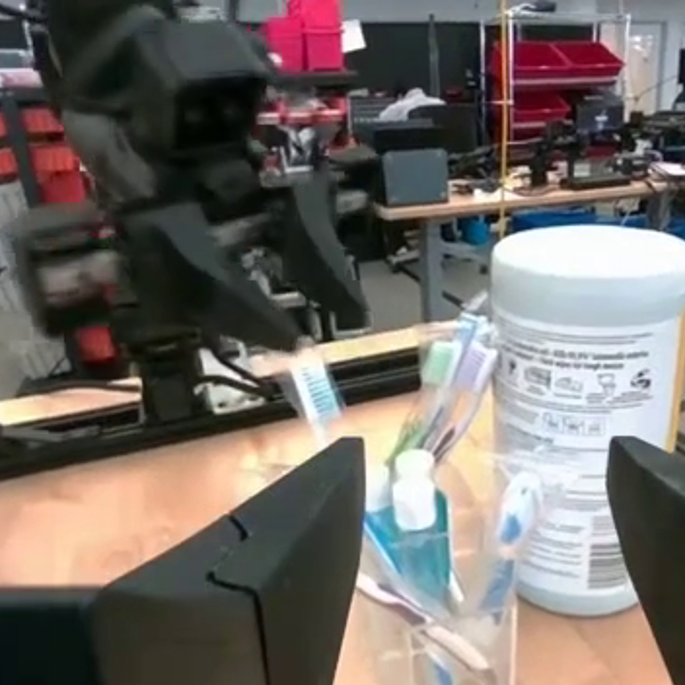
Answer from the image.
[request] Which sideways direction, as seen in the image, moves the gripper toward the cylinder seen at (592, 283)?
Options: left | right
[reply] right
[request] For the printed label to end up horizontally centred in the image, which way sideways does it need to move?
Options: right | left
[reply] left
